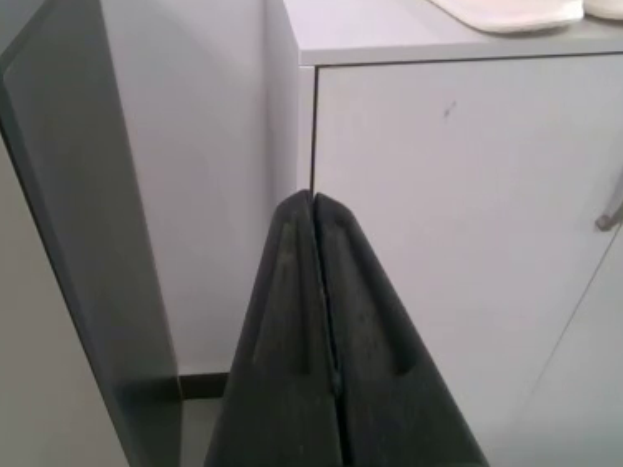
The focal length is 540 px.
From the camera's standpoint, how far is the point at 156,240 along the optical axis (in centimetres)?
82.8

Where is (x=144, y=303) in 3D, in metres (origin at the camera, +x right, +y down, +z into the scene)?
(-0.236, 0.100, 0.748)

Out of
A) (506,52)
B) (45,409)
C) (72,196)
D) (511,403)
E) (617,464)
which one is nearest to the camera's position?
(506,52)

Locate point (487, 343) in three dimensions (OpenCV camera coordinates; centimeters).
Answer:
(18.8, 11.9, 59.8)

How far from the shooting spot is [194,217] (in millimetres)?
811

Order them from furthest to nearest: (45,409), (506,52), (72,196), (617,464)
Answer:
(617,464)
(45,409)
(72,196)
(506,52)

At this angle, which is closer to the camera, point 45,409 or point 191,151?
point 45,409

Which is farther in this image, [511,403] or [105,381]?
[511,403]

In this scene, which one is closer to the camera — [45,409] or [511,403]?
[45,409]

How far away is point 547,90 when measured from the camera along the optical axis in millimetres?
383

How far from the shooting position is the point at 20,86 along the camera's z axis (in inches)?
13.45

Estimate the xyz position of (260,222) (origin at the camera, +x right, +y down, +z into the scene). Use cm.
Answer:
(-8.0, -1.6, 83.1)

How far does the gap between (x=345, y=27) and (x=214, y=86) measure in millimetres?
340

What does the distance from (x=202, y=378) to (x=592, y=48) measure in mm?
911

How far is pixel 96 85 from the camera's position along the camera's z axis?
1.794ft

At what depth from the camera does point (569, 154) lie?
428mm

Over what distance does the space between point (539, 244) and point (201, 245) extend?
514 mm

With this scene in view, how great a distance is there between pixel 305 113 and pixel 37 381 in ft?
1.268

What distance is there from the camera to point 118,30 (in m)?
0.608

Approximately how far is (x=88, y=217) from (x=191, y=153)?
263 mm

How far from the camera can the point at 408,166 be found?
16.13 inches

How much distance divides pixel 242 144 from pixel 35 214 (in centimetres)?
38.5

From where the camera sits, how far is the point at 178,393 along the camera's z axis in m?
1.046
